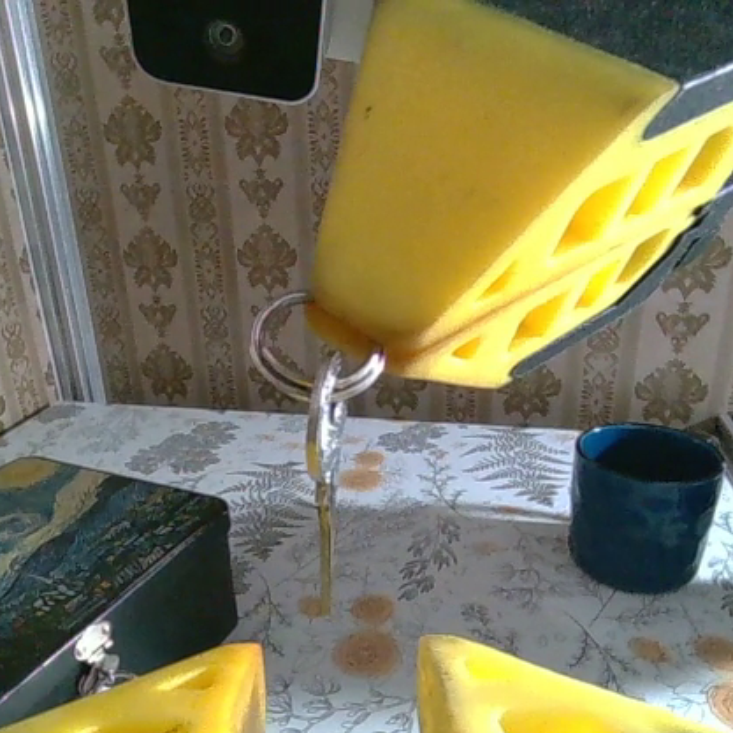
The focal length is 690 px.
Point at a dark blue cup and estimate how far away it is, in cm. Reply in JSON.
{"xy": [621, 526], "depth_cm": 42.5}
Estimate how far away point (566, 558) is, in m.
0.480
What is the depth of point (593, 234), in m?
0.085
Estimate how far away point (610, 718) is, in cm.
6.9
